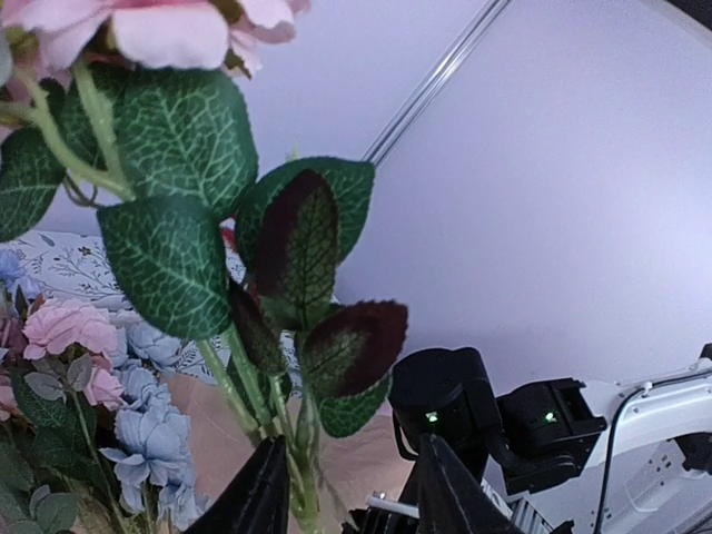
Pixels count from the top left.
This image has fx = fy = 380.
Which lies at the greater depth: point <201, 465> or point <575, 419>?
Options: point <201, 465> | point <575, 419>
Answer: point <201, 465>
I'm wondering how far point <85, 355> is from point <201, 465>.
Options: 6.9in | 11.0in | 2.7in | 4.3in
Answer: 6.9in
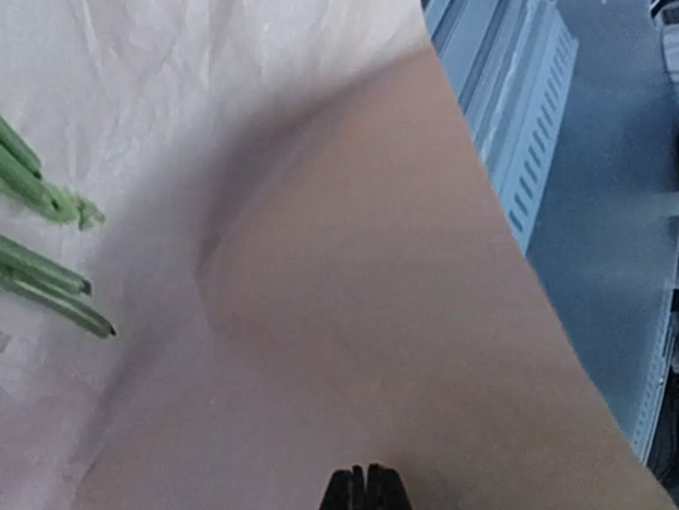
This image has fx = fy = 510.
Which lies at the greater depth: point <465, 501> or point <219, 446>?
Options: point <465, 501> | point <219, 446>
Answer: point <219, 446>
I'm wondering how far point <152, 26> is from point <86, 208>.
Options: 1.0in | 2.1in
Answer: 2.1in
